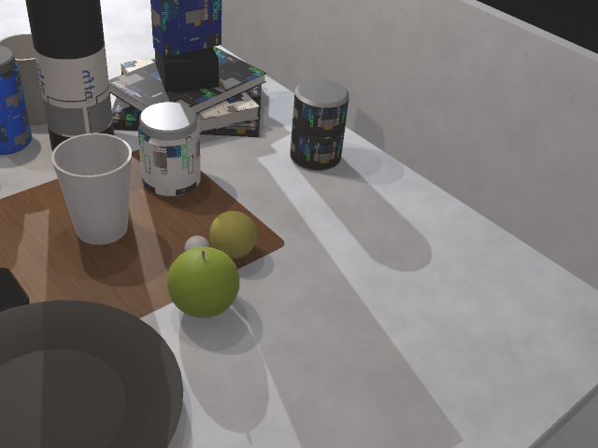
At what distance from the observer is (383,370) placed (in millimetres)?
750

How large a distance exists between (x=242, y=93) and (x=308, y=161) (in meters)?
0.172

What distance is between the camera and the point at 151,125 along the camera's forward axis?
0.887 m

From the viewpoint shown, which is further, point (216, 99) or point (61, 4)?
point (216, 99)

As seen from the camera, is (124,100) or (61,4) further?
(124,100)

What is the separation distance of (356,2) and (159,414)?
749 millimetres

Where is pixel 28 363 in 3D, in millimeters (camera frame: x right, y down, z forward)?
(-270, 139, 718)

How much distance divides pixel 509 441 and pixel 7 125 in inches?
28.92

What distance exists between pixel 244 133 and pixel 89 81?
24.1cm

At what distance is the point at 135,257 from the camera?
0.853m

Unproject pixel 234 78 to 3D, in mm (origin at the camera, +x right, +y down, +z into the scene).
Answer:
(-98, -220, 1091)

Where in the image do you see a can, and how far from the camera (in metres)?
(319,124), 0.963 metres

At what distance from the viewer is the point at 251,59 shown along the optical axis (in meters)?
1.429

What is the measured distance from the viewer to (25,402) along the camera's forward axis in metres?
0.682

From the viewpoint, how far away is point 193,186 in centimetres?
95.1

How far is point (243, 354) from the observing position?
75.2cm

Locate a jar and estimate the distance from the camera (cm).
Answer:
(169,148), 89.3 cm

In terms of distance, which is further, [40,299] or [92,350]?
[40,299]

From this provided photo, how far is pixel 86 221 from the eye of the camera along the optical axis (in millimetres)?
837
